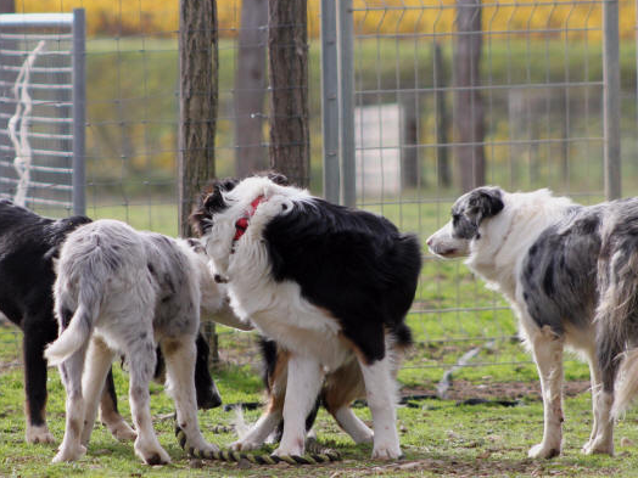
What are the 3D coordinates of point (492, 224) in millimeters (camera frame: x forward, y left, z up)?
(11817, -930, 78)

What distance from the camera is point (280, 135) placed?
14799 mm

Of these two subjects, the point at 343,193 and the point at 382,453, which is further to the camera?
the point at 343,193

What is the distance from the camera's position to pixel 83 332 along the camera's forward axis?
9.35 metres

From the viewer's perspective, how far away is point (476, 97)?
125ft

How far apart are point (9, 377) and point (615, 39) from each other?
4804 mm

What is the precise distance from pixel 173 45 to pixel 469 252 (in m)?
37.4

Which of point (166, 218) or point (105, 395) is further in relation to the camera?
point (166, 218)

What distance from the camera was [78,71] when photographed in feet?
53.3

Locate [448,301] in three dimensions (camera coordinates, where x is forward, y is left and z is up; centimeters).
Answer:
(2121, -125, -60)

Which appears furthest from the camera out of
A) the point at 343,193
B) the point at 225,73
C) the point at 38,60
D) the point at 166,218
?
the point at 225,73

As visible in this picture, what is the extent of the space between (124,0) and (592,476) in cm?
4160

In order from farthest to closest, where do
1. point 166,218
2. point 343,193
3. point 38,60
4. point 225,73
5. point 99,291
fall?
point 225,73
point 166,218
point 38,60
point 343,193
point 99,291

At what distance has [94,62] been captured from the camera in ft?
191

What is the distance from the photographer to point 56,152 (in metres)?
17.7

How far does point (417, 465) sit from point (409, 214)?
15.0m

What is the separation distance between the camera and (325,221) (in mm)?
10438

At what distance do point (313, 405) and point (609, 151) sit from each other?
201 inches

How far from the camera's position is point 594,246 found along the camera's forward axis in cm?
1052

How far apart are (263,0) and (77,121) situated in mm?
14759

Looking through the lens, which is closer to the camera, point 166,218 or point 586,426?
point 586,426

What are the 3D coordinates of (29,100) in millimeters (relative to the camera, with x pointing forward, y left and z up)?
(19291, 2531, 1215)

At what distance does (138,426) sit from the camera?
10.0 m
